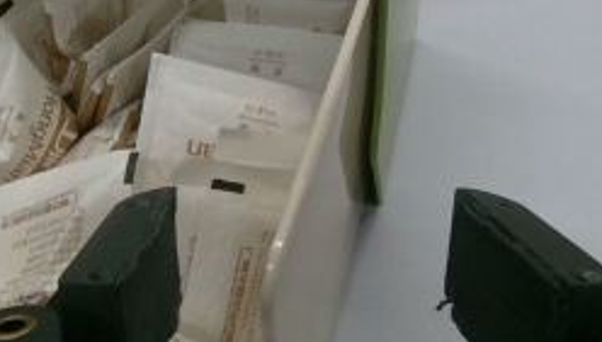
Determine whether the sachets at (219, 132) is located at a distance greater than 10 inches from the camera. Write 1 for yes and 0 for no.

0

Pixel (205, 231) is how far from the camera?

roughly 5.4 inches

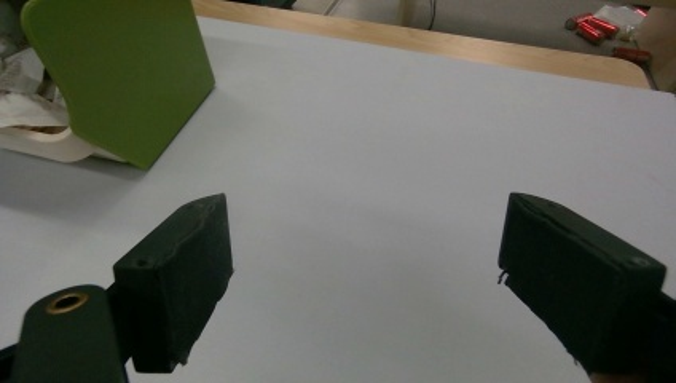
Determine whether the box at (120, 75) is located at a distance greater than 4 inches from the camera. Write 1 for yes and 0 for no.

1

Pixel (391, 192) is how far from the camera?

roughly 10.1 inches

